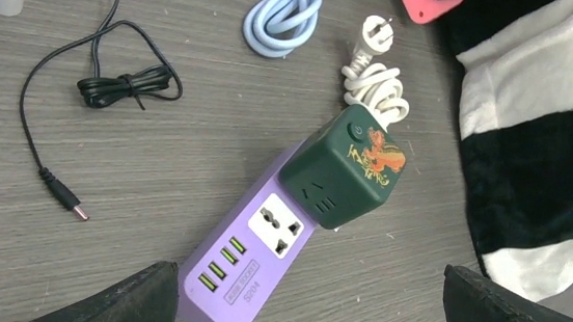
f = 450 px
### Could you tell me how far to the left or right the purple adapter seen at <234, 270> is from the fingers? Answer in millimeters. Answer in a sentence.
In the left-right direction, the purple adapter seen at <234, 270> is displaced from the claw by 48 mm to the left.

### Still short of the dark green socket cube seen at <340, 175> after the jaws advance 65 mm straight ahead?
Yes.

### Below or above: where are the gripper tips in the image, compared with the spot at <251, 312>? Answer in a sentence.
In the image, the gripper tips are above the spot at <251, 312>.

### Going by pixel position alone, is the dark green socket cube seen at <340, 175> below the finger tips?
No.

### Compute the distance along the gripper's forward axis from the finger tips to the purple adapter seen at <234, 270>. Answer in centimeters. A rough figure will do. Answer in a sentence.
In the pointing direction, the distance still to close between the jaws and the purple adapter seen at <234, 270> is 7 cm.

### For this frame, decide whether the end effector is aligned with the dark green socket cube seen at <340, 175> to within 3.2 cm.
No.

